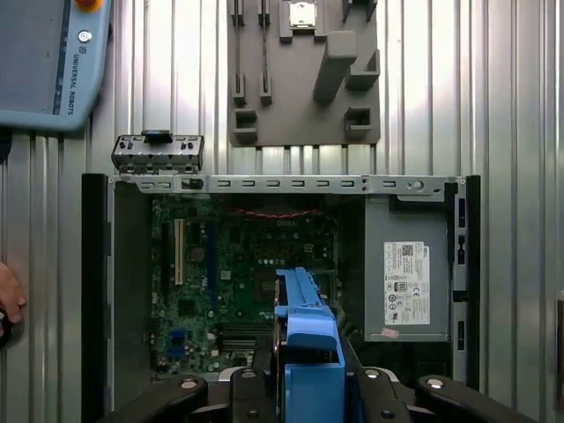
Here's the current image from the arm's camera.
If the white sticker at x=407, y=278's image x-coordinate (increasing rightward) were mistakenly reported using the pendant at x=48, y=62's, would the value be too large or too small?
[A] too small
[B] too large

A

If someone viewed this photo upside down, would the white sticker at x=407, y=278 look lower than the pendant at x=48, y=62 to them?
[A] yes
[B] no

B

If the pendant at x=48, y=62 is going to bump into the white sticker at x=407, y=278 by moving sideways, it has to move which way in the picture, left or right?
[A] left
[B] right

B

